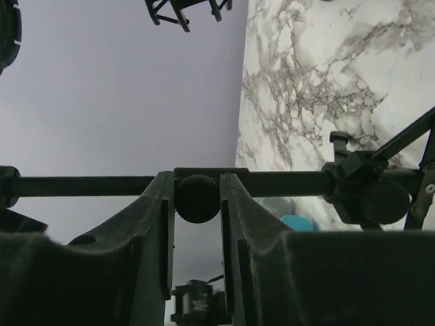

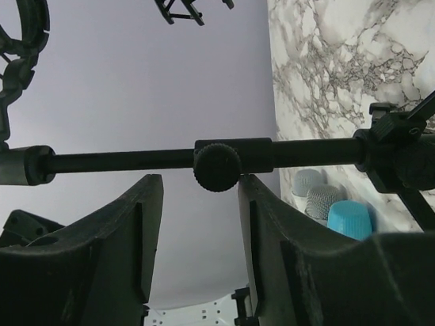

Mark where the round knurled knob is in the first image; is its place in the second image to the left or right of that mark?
Left.
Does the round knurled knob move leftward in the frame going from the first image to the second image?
Yes.
